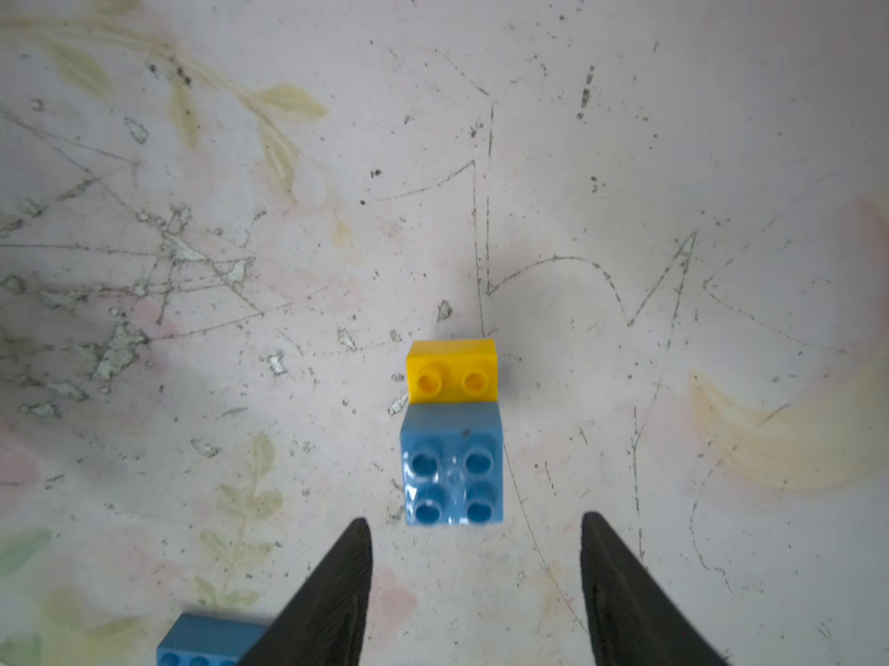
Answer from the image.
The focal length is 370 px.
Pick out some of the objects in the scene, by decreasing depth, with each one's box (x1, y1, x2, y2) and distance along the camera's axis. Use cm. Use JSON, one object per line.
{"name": "yellow toy brick", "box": [407, 339, 498, 403], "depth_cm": 12.9}
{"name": "blue toy brick", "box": [400, 402, 503, 526], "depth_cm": 11.4}

